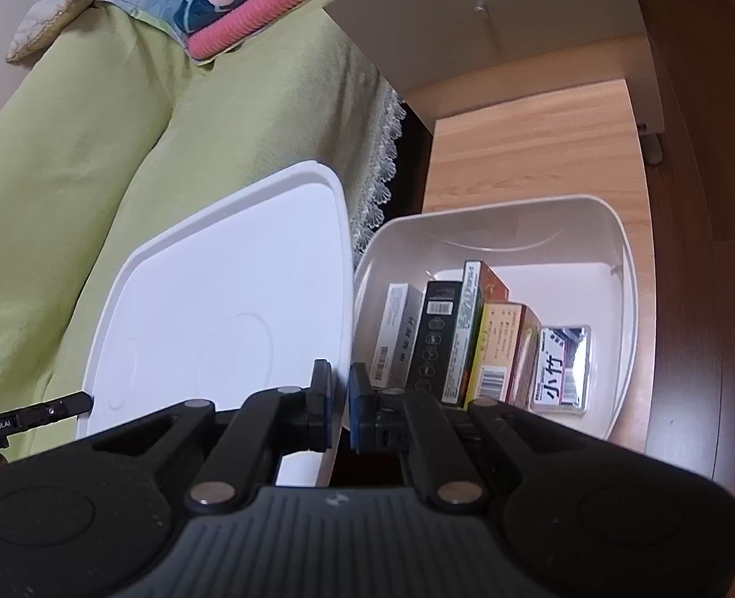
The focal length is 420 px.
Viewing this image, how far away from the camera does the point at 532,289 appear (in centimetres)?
43.4

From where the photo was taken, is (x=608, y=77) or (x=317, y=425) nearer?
(x=317, y=425)

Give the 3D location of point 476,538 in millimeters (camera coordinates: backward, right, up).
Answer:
(-46, 14, -31)

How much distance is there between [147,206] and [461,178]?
569 millimetres

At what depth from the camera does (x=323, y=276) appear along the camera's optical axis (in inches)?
6.32

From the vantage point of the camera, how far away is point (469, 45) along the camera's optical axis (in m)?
0.475

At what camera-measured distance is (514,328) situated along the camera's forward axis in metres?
0.359

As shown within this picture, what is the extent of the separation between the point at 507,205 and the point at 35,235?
98.1 cm

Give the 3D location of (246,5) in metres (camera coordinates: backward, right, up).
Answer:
(-0.847, -0.298, 0.739)

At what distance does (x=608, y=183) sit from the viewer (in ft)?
1.367

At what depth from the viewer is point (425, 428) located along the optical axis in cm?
8.3

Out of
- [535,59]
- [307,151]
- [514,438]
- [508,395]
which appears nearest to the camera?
[514,438]

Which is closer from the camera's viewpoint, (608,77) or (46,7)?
(608,77)

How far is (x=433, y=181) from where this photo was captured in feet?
1.913

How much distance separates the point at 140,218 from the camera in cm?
70.1

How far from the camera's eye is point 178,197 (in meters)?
0.607

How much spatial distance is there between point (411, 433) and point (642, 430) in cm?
35.8

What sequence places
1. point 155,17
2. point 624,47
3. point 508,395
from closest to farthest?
point 508,395, point 624,47, point 155,17

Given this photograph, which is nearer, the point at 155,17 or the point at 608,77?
the point at 608,77

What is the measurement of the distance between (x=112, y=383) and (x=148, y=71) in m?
1.091

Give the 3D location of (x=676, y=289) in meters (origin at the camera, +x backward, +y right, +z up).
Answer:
(-0.493, 0.451, 0.003)

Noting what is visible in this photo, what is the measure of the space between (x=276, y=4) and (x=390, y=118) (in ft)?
1.409

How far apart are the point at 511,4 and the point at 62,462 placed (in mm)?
560
